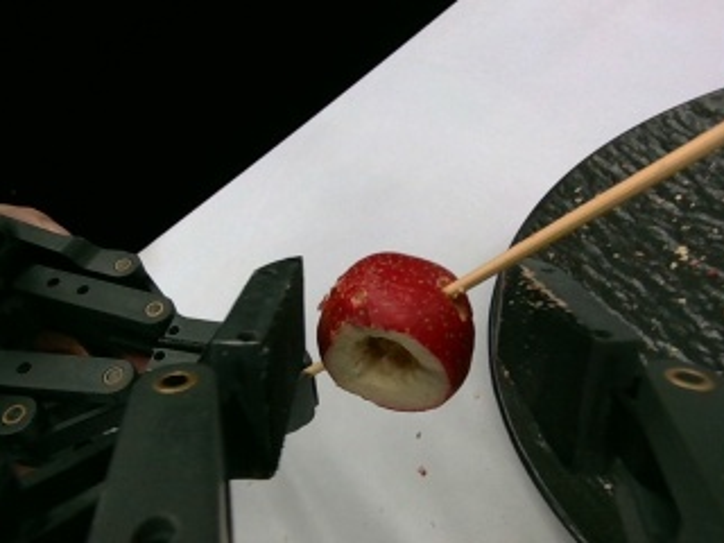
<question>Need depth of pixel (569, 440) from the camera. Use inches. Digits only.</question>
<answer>3.2</answer>
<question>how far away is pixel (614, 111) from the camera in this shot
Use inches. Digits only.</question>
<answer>10.3</answer>
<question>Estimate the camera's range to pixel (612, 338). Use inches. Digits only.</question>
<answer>2.9</answer>
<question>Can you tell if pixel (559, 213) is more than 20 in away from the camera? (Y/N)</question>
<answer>N</answer>
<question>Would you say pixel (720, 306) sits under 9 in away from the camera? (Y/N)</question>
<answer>Y</answer>
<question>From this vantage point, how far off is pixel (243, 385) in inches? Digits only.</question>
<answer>3.0</answer>
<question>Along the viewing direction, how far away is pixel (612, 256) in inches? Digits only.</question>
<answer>7.3</answer>
